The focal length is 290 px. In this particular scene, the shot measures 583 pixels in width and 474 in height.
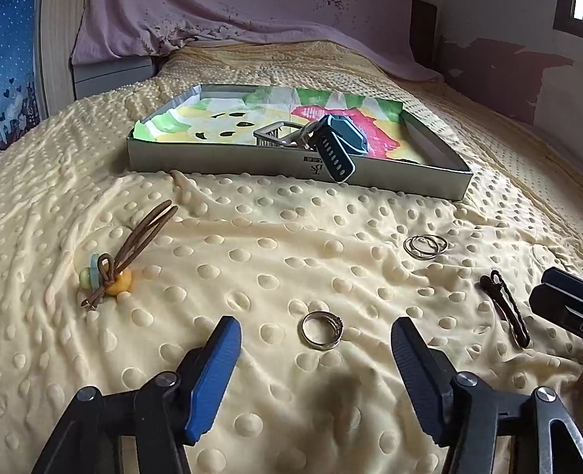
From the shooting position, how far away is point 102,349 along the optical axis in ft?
0.333

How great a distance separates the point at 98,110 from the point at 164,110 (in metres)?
0.178

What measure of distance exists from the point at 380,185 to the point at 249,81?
0.460 m

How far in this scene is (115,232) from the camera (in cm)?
17.3

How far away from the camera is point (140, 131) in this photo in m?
0.259

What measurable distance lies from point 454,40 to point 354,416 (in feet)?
6.029

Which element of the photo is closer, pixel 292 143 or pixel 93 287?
pixel 93 287

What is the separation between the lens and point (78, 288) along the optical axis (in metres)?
0.130

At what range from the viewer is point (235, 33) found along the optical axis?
1.004 m

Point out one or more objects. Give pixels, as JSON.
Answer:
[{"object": "ring", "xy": [322, 330]}]

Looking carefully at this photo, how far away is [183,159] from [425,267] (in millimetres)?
214

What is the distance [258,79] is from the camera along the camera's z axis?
23.65 inches

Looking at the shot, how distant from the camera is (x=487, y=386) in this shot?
0.201ft

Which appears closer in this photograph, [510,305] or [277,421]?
[277,421]

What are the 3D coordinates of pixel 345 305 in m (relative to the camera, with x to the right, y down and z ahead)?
(0.029, 0.037, 0.152)

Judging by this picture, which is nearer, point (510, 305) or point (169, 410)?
point (169, 410)

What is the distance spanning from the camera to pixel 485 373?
0.110 m

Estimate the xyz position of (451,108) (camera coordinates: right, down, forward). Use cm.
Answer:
(60.2, -50.2, 92.1)
